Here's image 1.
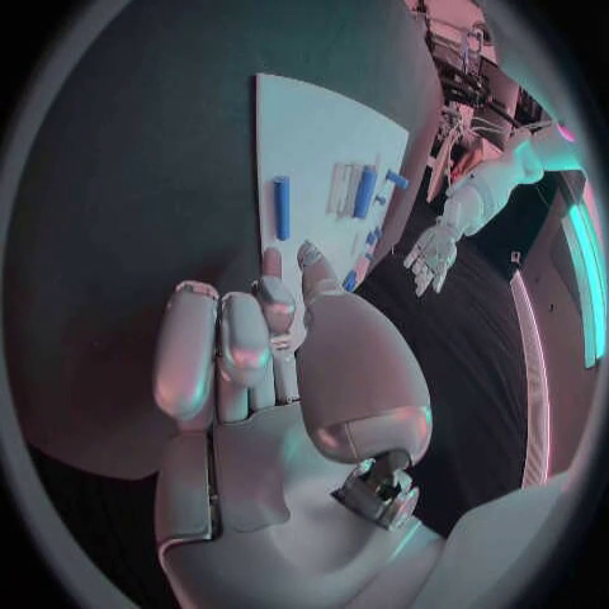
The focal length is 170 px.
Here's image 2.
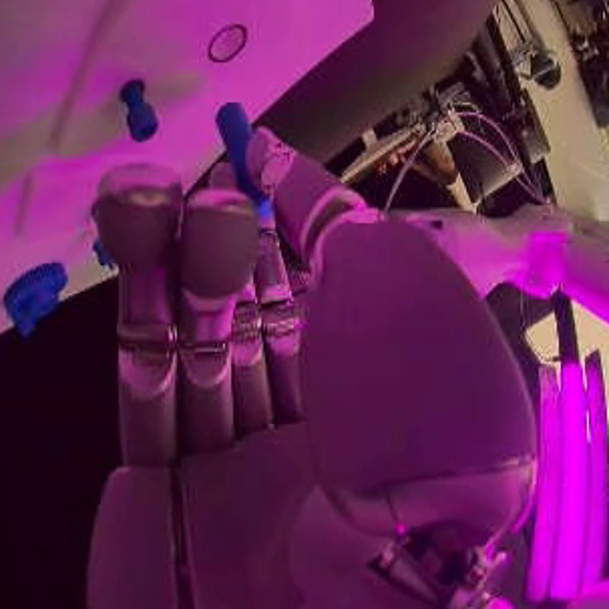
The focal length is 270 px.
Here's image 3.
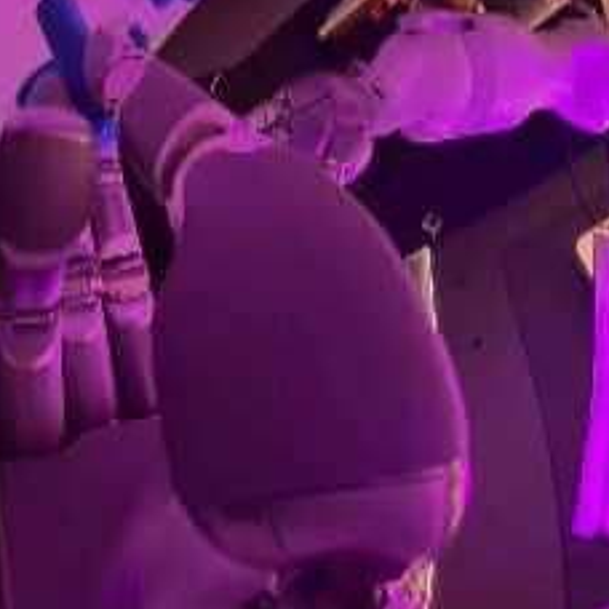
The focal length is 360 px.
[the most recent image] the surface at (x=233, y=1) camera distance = 0.354m.
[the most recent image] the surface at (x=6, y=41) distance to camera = 0.123m.
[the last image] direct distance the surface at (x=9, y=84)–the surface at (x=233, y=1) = 0.290m.
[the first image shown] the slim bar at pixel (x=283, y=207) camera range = 0.144m.
